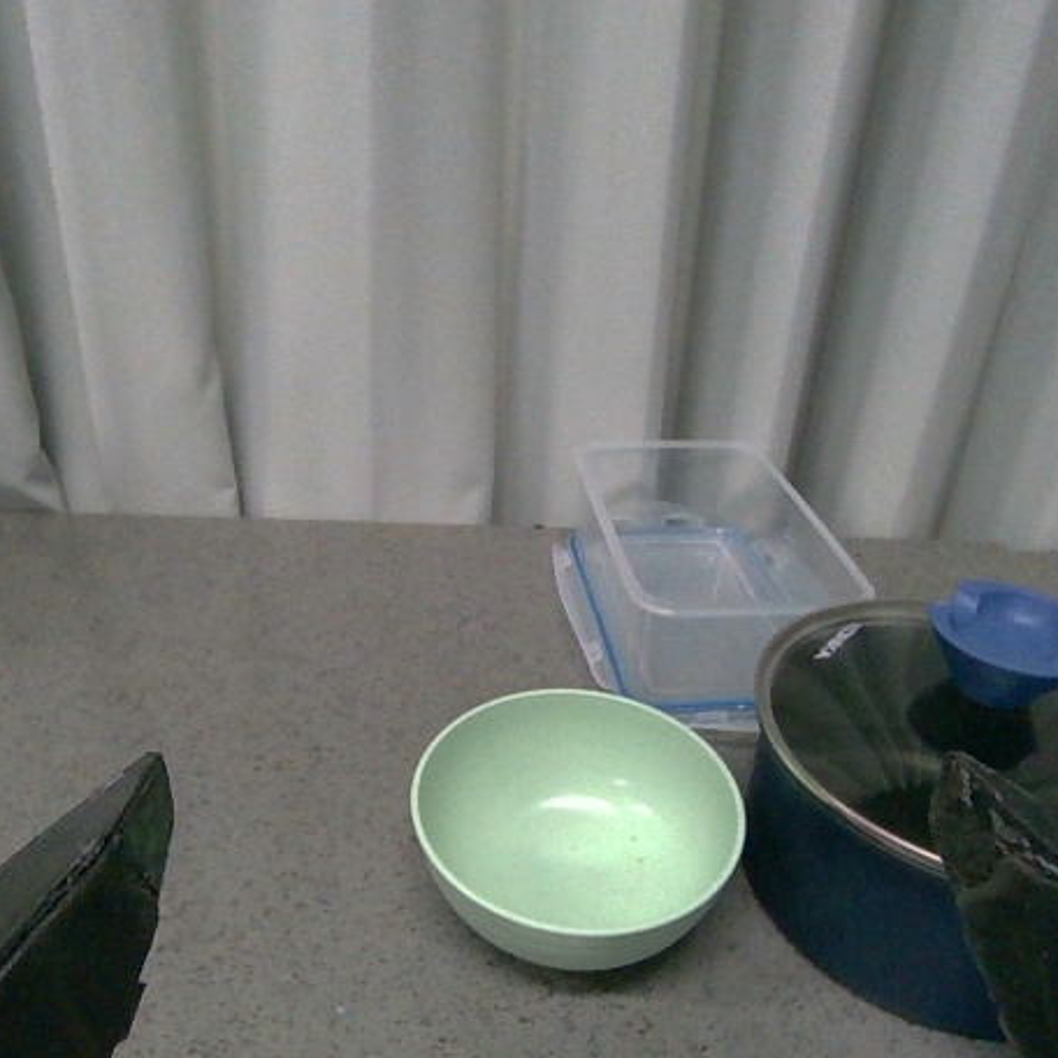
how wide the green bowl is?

Maybe 13.8 cm.

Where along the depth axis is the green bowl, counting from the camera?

44.0 cm from the camera.

